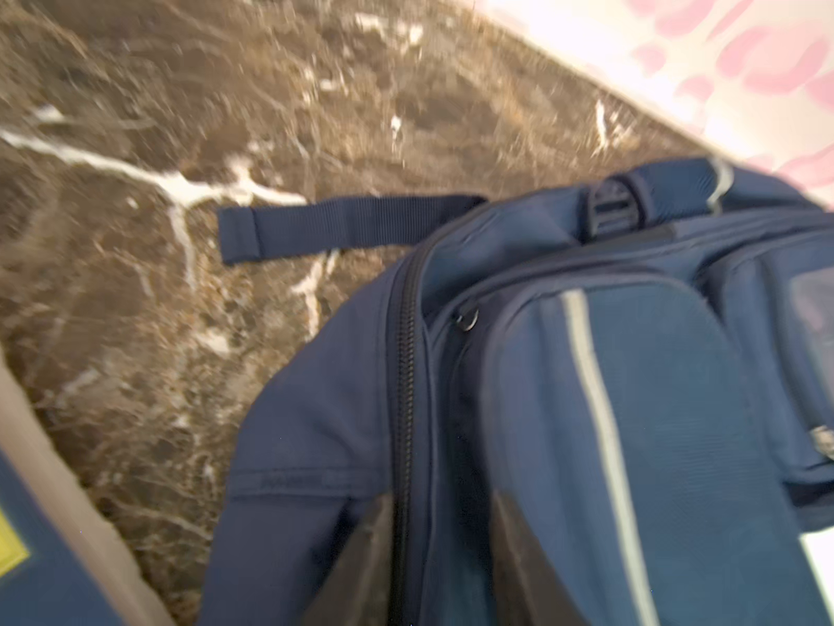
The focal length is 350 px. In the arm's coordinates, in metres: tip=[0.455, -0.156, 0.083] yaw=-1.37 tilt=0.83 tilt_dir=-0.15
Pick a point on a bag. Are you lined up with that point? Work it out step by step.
Bag: pixel (644, 368)
Spot straight below the gripper: (383, 480)
Gap right in the picture ≈ 0.093 m
Gap up in the picture ≈ 0.042 m
Picture right, in the arm's axes = (cos(yaw), sin(yaw)) = (cos(-1.37), sin(-1.37)) = (0.199, -0.980)
Picture up, in the arm's axes = (-sin(yaw), cos(yaw)) = (0.980, 0.199)
Move = gap right × picture right + gap up × picture up = 0.093 × (0.199, -0.980) + 0.042 × (0.980, 0.199) = (0.060, -0.083) m
Goal = tip + move = (0.455, -0.156) + (0.060, -0.083) = (0.515, -0.239) m
Length of the move = √(0.060² + (-0.083)²) = 0.102 m
Lined up (within 0.02 m)? 0.102 ≥ 0.02, so no
